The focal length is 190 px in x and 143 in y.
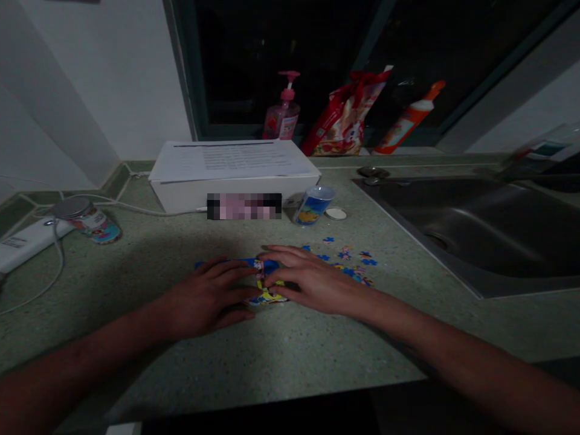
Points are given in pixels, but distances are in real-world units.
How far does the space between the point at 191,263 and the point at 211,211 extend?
15.4 cm

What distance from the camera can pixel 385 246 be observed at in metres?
0.453

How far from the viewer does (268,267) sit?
34.9 centimetres

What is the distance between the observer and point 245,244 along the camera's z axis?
0.373 meters

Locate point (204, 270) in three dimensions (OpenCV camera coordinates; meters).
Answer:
(-0.126, 0.105, 0.258)

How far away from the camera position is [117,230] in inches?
12.18

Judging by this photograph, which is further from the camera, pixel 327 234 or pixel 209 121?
pixel 209 121

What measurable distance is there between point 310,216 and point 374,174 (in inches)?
13.33

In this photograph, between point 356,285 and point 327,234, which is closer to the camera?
point 356,285

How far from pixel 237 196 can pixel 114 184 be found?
0.337 meters

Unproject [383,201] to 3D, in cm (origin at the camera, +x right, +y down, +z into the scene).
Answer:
(24.9, -6.0, 60.2)

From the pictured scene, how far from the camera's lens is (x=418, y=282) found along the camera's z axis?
40.2 cm

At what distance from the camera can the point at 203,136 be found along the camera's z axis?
55.8 centimetres

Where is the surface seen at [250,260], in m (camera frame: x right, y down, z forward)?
(-0.075, 0.109, 0.349)

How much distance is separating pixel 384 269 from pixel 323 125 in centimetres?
51.5

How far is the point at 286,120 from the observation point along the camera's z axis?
514mm

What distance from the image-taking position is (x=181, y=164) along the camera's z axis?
0.355 m

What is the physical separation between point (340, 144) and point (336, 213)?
286mm

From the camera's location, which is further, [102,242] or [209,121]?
[209,121]

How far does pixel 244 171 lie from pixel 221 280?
0.892 ft

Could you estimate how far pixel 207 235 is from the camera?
0.370m
